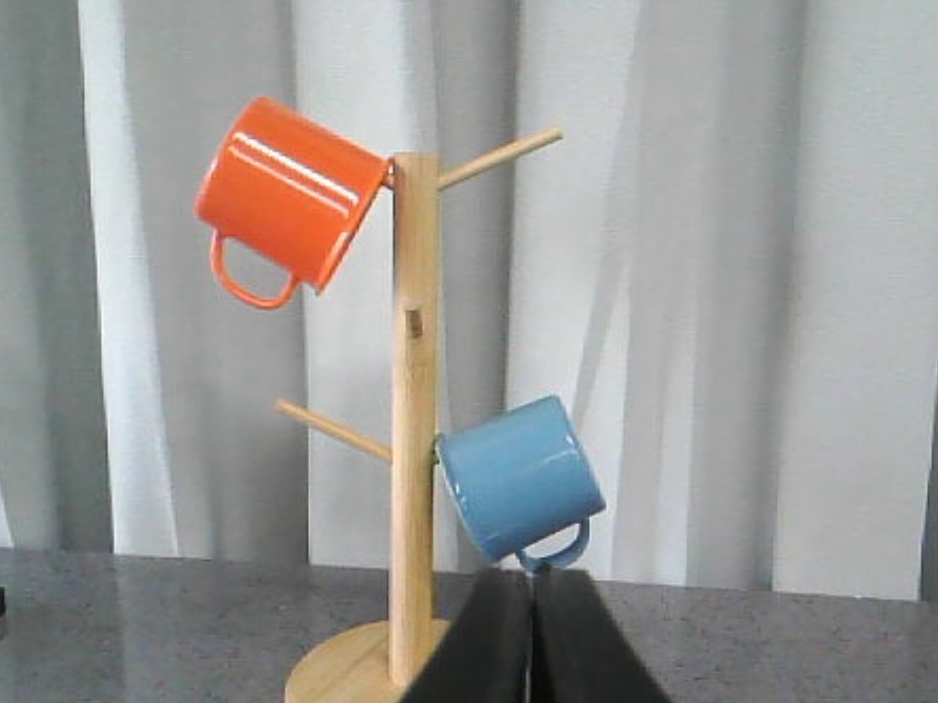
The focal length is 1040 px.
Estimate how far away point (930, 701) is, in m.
0.58
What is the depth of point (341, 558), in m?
0.72
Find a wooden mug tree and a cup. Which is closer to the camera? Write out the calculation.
Wooden mug tree: at (351, 680), depth ≈ 56.4 cm
Cup: at (290, 191), depth ≈ 45.6 cm
Depths: 45.6 < 56.4
Closer: cup
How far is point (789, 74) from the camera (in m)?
0.62
